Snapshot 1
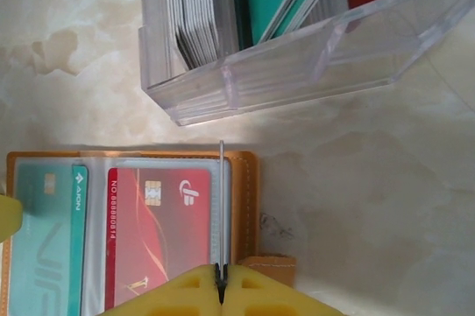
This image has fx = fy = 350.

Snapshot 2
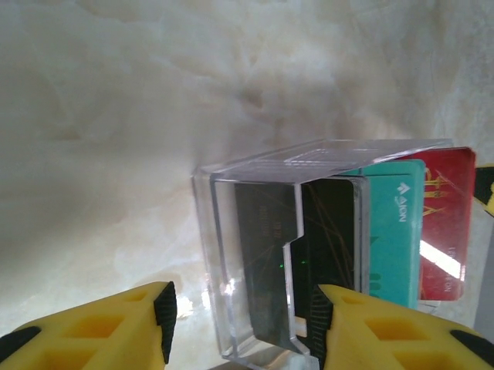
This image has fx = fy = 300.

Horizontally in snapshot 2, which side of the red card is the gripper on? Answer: left
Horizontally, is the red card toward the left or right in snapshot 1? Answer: left
